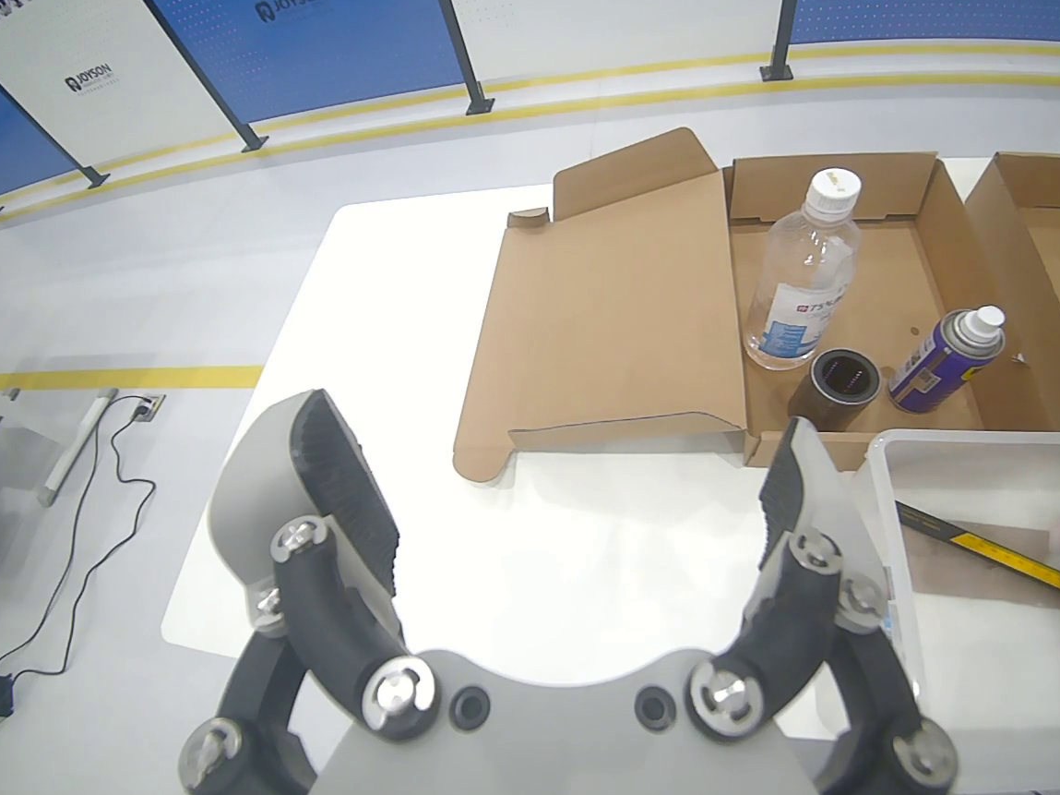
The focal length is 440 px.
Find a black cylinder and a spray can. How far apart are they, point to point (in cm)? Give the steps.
Black cylinder: at (844, 389), depth ≈ 34.3 cm
Spray can: at (942, 355), depth ≈ 31.3 cm
Gap across the image ≈ 6.3 cm
Depth gap = 34.3 − 31.3 = 3.0 cm
Straight-line distance = √(gap across the image² + depth gap²) = √(6.3² + 3.0²) = 7.0 cm
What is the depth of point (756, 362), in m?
0.42
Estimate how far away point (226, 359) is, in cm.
168.7
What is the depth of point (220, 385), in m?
1.63
